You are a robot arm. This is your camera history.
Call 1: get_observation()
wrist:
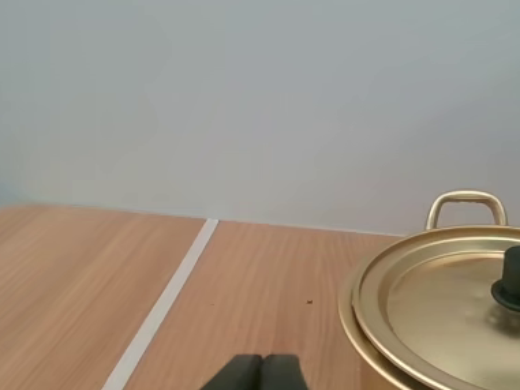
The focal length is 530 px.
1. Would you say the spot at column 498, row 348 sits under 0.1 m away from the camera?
nope
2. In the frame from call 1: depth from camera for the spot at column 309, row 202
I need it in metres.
roughly 0.49 m
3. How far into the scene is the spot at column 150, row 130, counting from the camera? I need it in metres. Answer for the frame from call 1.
roughly 0.49 m
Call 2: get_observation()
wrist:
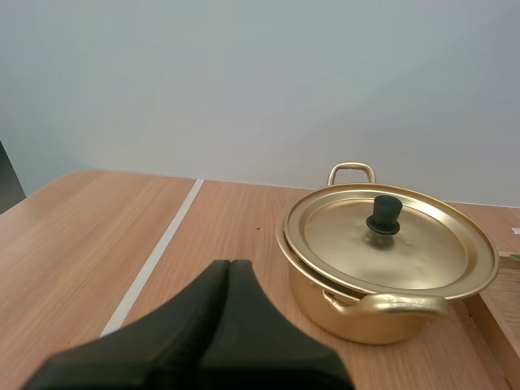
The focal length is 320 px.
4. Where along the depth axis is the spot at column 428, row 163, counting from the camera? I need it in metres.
roughly 0.45 m
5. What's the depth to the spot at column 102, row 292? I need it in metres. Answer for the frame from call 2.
roughly 0.29 m
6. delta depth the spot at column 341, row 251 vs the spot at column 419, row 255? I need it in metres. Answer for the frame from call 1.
roughly 0.15 m
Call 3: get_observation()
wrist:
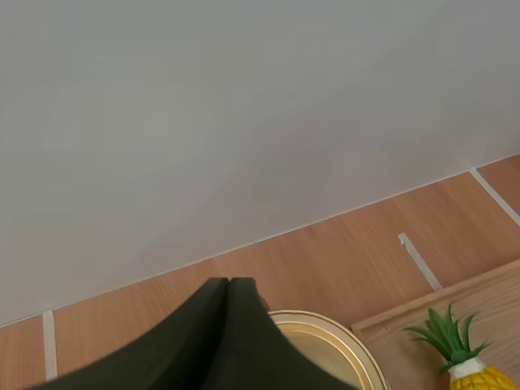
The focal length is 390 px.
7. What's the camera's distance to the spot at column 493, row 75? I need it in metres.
roughly 0.41 m
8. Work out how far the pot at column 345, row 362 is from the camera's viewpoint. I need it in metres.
roughly 0.35 m
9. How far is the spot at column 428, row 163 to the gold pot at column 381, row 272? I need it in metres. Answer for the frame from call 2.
roughly 0.29 m
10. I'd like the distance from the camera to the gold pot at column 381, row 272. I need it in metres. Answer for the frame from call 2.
roughly 0.23 m
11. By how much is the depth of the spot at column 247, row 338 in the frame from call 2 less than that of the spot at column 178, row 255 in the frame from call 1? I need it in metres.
0.39 m
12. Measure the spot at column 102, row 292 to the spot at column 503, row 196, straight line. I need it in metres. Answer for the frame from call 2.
roughly 0.55 m
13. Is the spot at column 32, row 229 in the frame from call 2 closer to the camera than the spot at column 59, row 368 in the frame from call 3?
yep
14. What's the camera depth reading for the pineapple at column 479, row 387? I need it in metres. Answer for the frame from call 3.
roughly 0.34 m
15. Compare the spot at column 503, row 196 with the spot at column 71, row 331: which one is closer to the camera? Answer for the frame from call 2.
the spot at column 71, row 331
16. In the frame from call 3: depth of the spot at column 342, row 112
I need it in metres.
roughly 0.37 m
